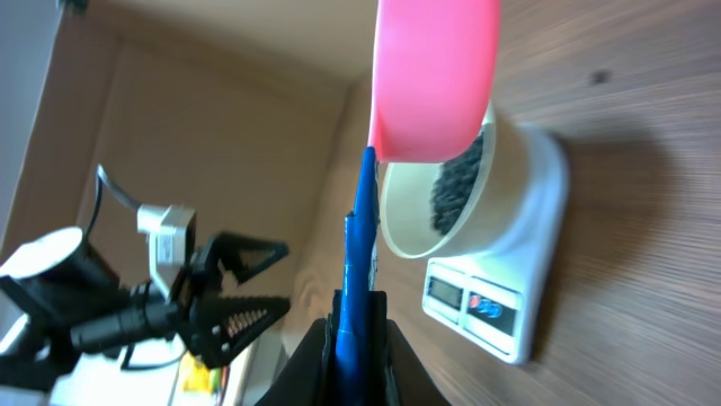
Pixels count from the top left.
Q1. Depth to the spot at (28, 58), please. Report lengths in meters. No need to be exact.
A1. approximately 0.87 m

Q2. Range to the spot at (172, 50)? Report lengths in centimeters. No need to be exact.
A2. approximately 95 cm

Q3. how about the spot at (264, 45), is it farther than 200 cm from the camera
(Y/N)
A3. N

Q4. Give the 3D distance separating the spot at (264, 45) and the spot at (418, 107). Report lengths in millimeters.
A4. approximately 970 mm

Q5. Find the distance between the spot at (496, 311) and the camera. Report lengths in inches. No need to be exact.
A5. approximately 13 in

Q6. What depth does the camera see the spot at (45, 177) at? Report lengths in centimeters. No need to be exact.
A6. approximately 89 cm

